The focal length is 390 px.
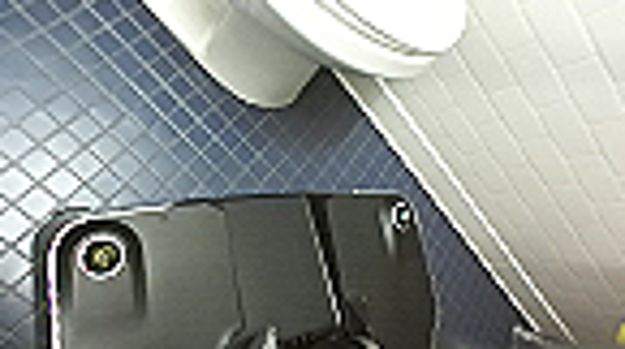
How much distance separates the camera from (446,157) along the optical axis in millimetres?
1143

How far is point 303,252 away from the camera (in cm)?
67.8

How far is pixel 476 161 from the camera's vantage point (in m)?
1.086

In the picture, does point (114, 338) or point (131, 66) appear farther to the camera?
point (131, 66)

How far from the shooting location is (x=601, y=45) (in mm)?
715

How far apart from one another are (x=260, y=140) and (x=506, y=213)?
2.514ft

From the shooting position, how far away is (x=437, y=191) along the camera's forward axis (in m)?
1.250

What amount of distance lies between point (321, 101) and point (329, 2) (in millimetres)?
554

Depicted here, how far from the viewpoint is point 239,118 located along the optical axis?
94.4 cm

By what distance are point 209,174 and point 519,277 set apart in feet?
3.621

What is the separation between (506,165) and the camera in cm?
103.6

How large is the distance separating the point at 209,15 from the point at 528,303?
1405 mm

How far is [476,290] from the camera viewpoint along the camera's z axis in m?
1.309

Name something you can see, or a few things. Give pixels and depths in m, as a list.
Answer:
- white tiled wall [588,140]: 0.853 m

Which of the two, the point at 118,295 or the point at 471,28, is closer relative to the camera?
the point at 118,295

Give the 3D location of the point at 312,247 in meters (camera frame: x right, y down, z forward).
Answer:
(0.000, 0.132, 0.688)

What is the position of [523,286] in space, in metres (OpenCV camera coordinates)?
(0.742, 0.394, 1.325)

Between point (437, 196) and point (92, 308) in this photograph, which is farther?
point (437, 196)
